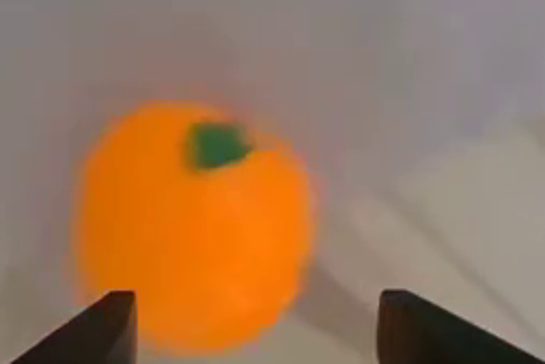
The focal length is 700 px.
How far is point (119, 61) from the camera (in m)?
0.16
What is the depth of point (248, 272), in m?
0.14
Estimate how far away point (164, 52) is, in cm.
16.2
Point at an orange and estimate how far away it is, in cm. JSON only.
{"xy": [194, 194], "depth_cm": 14.1}
